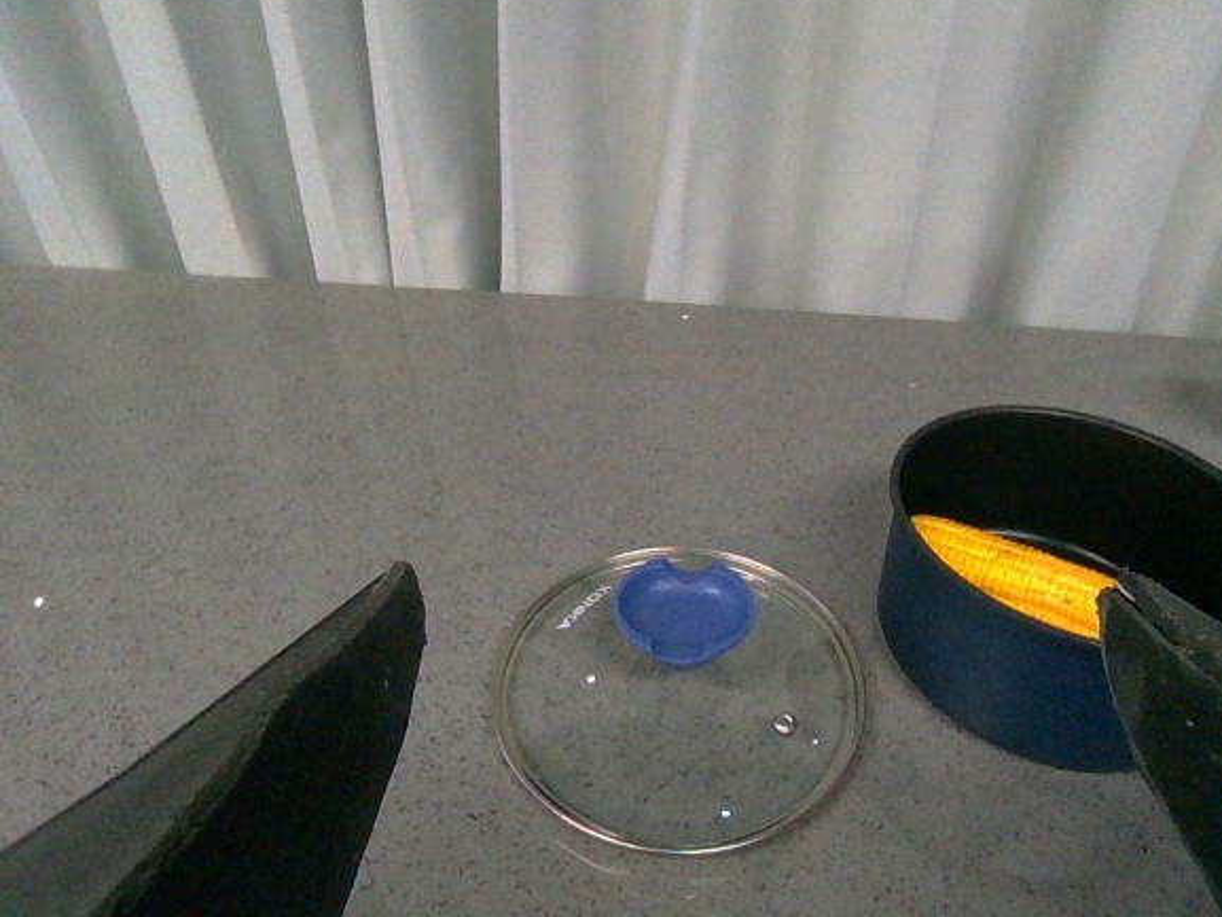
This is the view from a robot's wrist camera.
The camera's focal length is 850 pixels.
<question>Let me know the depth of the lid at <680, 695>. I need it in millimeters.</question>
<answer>385</answer>
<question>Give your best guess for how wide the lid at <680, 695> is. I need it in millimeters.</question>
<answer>165</answer>
